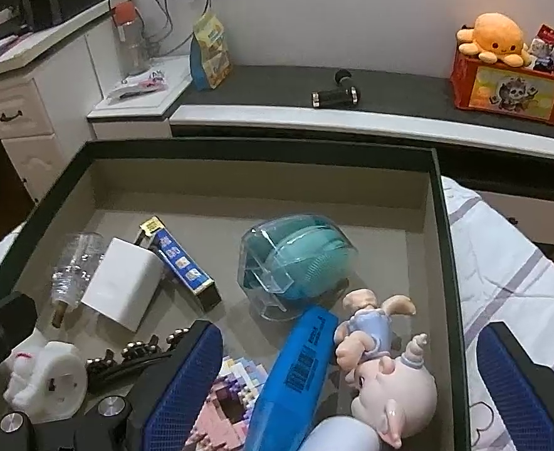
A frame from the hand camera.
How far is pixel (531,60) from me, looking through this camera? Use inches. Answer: Pixel (531,60) sits about 32.0 inches away.
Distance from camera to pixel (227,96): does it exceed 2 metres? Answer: No.
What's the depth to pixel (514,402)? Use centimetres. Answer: It's roughly 7.3 centimetres from the lens.
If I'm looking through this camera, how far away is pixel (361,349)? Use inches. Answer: 6.5 inches from the camera.
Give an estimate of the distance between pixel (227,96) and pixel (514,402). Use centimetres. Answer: ~110.3 centimetres
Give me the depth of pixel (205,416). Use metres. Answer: Maybe 0.165 metres.
